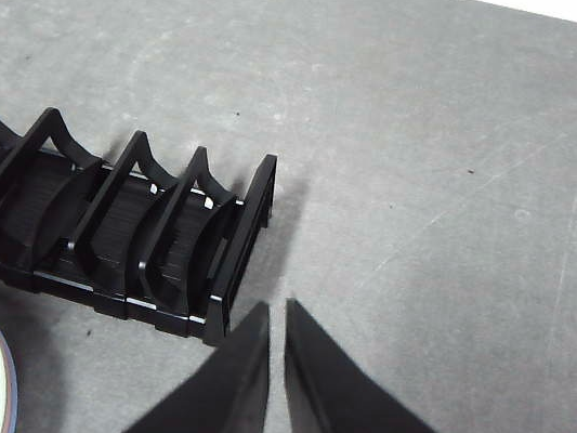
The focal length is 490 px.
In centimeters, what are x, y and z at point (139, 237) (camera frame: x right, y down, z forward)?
(-11.1, 1.6, 36.2)

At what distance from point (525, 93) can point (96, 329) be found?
47.9cm

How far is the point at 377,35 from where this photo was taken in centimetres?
56.6

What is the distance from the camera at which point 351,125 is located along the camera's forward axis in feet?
1.578

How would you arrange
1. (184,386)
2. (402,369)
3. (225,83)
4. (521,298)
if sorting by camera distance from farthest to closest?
(225,83)
(521,298)
(402,369)
(184,386)

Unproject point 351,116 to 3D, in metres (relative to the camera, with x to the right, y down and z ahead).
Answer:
(0.063, -0.101, 0.488)

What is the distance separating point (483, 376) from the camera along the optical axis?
0.353 metres

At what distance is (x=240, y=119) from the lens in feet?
1.547

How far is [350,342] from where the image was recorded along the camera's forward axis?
358 mm

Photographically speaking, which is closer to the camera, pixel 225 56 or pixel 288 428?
pixel 288 428

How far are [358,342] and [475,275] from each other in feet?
0.380

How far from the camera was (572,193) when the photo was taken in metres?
0.456

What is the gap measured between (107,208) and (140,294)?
2.56 inches

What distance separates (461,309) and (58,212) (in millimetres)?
316

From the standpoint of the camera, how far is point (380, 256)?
401 mm

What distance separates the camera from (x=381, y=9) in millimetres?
595

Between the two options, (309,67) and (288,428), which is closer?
(288,428)

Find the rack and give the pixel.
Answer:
(106,223)
